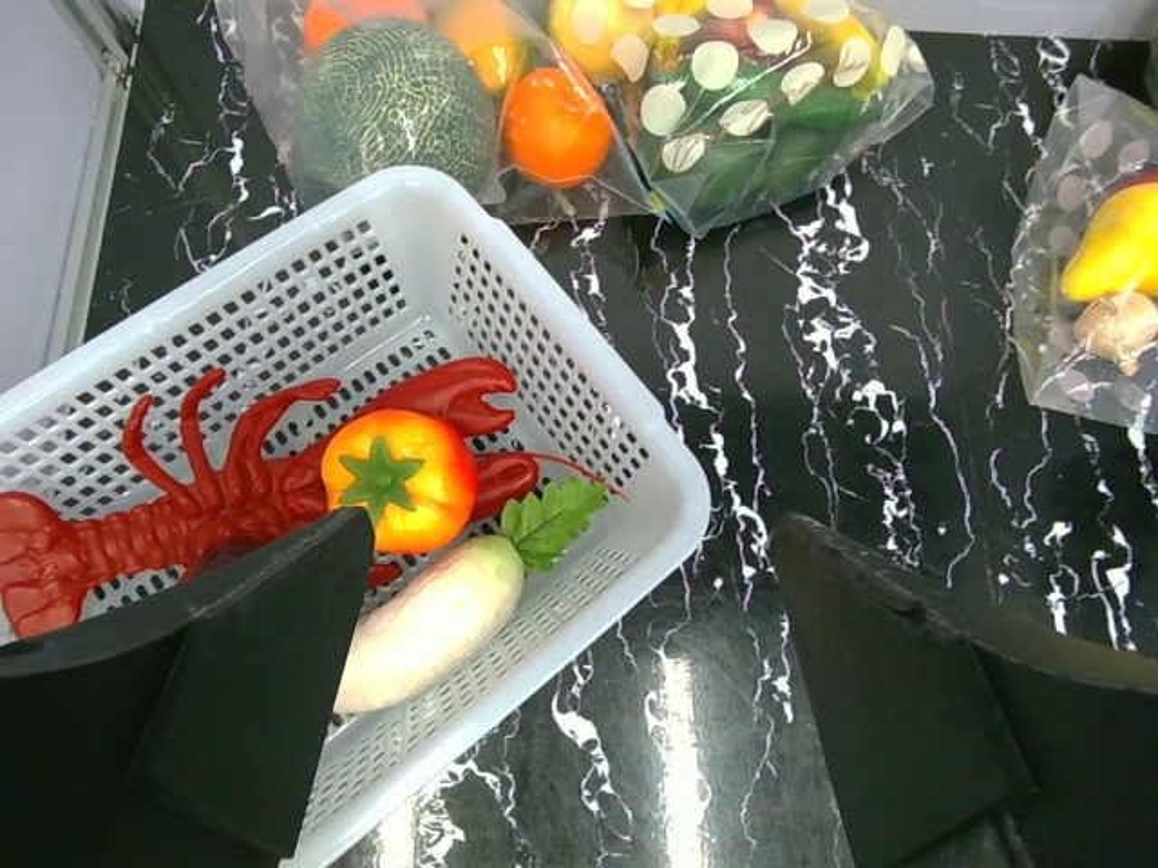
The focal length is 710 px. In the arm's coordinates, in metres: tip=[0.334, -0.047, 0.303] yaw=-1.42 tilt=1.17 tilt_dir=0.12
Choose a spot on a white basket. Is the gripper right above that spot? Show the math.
White basket: pixel (395, 279)
Going straight down, the gripper lands at: (541, 610)
Gap right in the image ≈ -0.096 m
Gap up in the image ≈ 0.197 m
Image right, in the arm's axes = (cos(yaw), sin(yaw)) = (cos(-1.42), sin(-1.42)) = (0.150, -0.989)
Image up, in the arm's axes = (-sin(yaw), cos(yaw)) = (0.989, 0.150)
Move = gap right × image right + gap up × image up = -0.096 × (0.150, -0.989) + 0.197 × (0.989, 0.150) = (0.180, 0.124) m
Goal = tip + move = (0.334, -0.047) + (0.180, 0.124) = (0.514, 0.077) m
Distance to move = √(0.180² + 0.124²) = 0.219 m
Lined up (within 0.02 m)? 0.219 ≥ 0.02, so no
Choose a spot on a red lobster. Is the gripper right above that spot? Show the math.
Red lobster: pixel (236, 507)
Going straight down, the gripper lands at: (541, 610)
Gap right in the image ≈ -0.168 m
Gap up in the image ≈ 0.052 m
Image right, in the arm's axes = (cos(yaw), sin(yaw)) = (cos(-1.42), sin(-1.42)) = (0.150, -0.989)
Image up, in the arm's axes = (-sin(yaw), cos(yaw)) = (0.989, 0.150)
Move = gap right × image right + gap up × image up = -0.168 × (0.150, -0.989) + 0.052 × (0.989, 0.150) = (0.026, 0.174) m
Goal = tip + move = (0.334, -0.047) + (0.026, 0.174) = (0.360, 0.127) m
Distance to move = √(0.026² + 0.174²) = 0.176 m
Lined up (within 0.02 m)? 0.176 ≥ 0.02, so no
